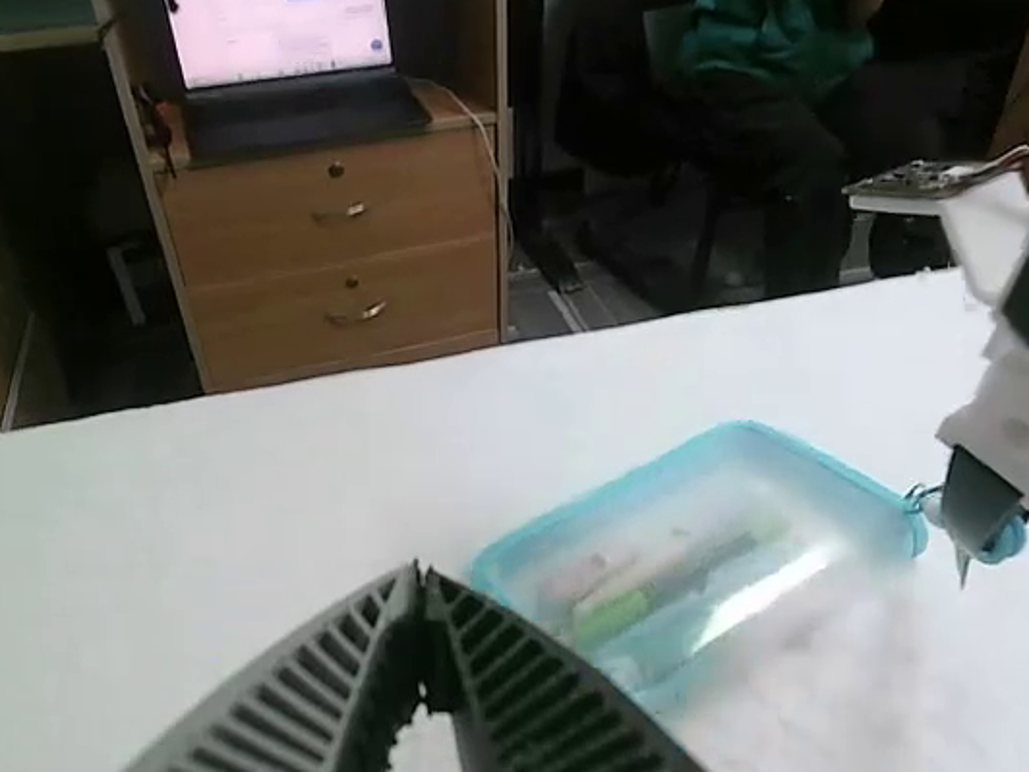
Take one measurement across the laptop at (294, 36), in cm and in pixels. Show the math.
Real span ≈ 36.0 cm
Edges: (179, 53), (387, 23)
Apparent span = √((387 - 179)² + (53 - 23)²) = 210 px
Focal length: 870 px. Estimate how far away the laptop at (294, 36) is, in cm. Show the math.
Distance from the camera = focal length × real span / apparent span = 870 × 36.0 / 210 = 149.1 cm
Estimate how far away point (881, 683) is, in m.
0.407
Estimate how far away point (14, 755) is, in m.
0.393
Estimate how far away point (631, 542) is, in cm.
49.1
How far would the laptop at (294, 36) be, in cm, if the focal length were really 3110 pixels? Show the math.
Distance from the camera = focal length × real span / apparent span = 3110 × 36.0 / 210 = 533.1 cm
